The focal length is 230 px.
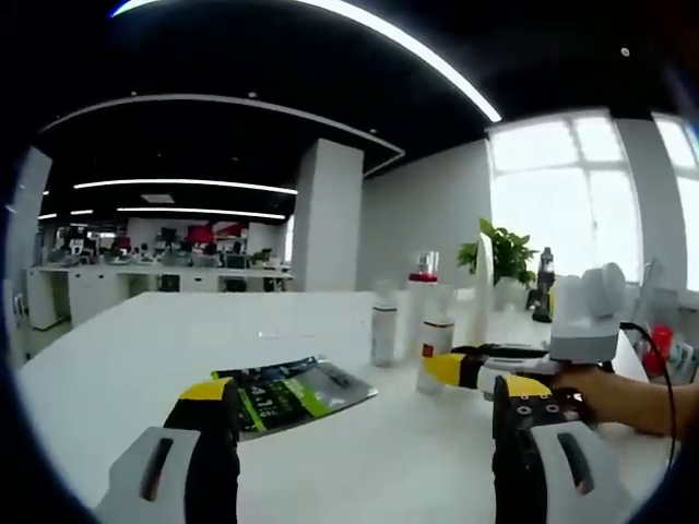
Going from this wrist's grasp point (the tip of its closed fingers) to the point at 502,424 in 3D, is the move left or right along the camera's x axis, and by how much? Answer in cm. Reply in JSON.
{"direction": "right", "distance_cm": 5.5}

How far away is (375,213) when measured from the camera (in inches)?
148.66

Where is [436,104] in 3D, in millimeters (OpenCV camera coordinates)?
(856, -1938, 1987)

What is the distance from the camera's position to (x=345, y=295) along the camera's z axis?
39.46 inches

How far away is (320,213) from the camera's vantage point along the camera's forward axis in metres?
2.715

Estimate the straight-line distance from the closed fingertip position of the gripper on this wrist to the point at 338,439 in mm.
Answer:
86

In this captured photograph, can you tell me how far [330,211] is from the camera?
2.783 m

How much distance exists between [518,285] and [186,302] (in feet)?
3.855

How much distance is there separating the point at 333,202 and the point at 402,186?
3.782 ft

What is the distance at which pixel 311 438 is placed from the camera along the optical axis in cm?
14.8

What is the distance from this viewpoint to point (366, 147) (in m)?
3.014

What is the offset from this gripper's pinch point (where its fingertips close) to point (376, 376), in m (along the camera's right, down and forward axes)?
(0.022, 0.077, 0.149)

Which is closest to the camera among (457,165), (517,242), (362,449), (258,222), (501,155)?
(362,449)

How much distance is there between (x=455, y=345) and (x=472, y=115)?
9.364 ft

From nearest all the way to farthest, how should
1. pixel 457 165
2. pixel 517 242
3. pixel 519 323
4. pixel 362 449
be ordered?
pixel 362 449 → pixel 519 323 → pixel 517 242 → pixel 457 165

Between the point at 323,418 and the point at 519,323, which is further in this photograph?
the point at 519,323

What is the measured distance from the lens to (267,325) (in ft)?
1.468

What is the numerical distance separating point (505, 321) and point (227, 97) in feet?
9.612

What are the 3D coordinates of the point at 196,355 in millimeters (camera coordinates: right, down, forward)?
(-231, 112, 251)

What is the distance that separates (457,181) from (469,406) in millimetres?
2803

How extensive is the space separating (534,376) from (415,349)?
228 mm

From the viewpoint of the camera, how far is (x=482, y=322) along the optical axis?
266 millimetres

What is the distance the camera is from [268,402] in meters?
0.186

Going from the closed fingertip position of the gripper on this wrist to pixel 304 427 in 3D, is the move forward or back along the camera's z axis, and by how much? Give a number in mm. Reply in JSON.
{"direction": "forward", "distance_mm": 37}

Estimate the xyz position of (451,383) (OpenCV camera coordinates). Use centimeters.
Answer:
(8.1, 9.7, 18.0)

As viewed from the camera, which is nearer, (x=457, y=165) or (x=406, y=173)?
(x=457, y=165)

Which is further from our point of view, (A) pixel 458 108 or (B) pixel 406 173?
(B) pixel 406 173
